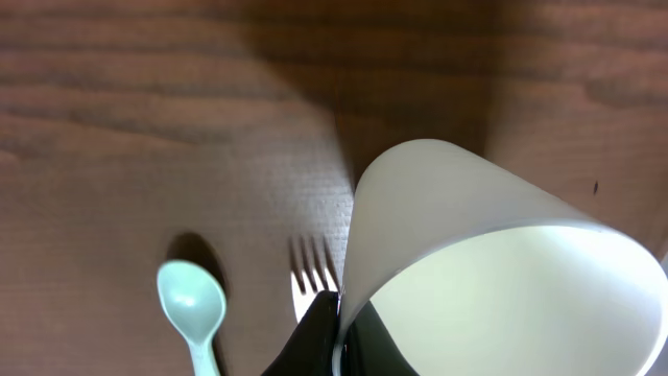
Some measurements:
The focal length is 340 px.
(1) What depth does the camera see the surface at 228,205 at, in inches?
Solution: 6.1 inches
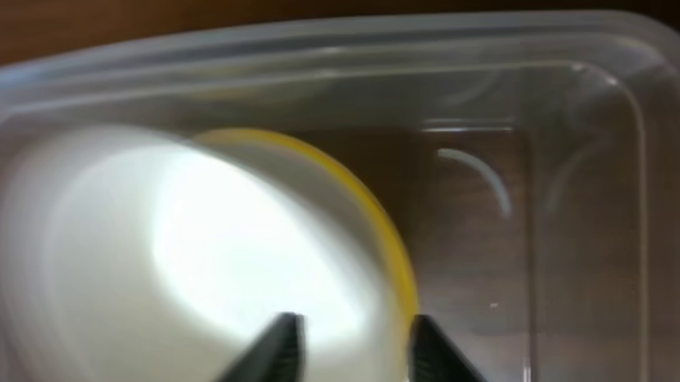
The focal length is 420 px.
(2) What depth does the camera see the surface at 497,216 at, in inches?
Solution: 6.8 inches
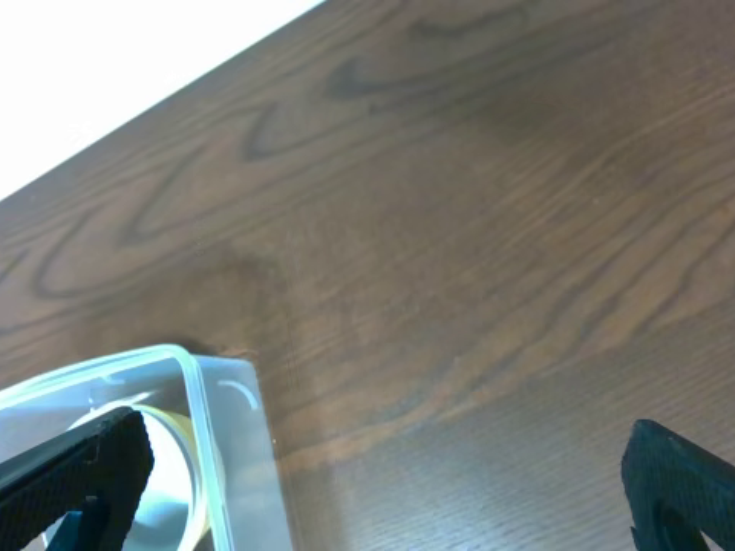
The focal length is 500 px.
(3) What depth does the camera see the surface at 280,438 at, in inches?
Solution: 14.7 inches
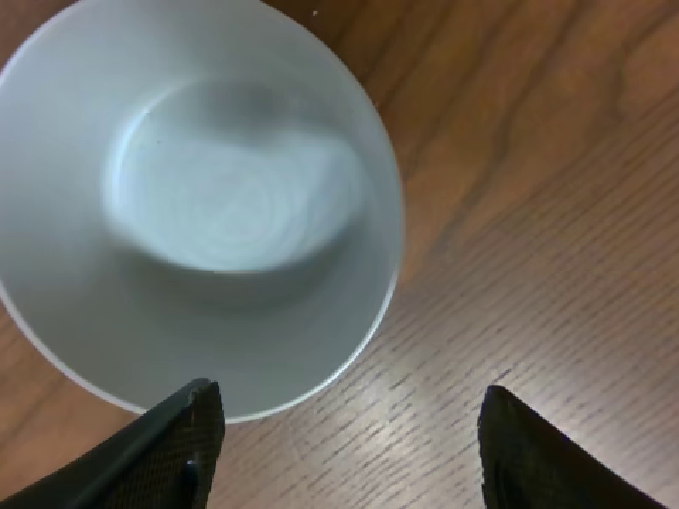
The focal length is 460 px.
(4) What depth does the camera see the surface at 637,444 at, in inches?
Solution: 6.8 inches
